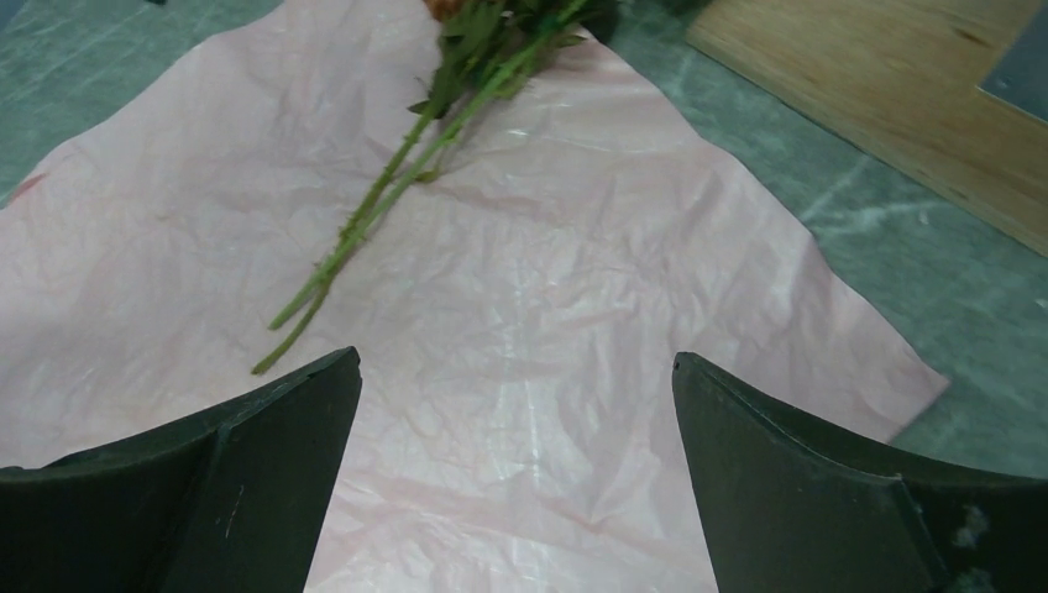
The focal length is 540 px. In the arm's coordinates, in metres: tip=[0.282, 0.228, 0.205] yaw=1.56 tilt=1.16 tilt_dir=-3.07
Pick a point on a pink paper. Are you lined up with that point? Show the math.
Pink paper: pixel (598, 252)
Spot straight below the gripper: (583, 409)
Gap right in the image: about 0.013 m
Gap up in the image: about 0.101 m
Image right, in the arm's axes = (cos(yaw), sin(yaw)) = (cos(1.56), sin(1.56)) = (0.011, 1.000)
Image up, in the arm's axes = (-sin(yaw), cos(yaw)) = (-1.000, 0.011)
Move = gap right * image right + gap up * image up = 0.013 * (0.011, 1.000) + 0.101 * (-1.000, 0.011) = (-0.101, 0.014) m
Target = tip + move = (0.282, 0.228) + (-0.101, 0.014) = (0.181, 0.242) m
Distance to move = sqrt((-0.101)^2 + 0.014^2) = 0.102 m
Lined up (within 0.02 m)? 0.102 >= 0.02, so no
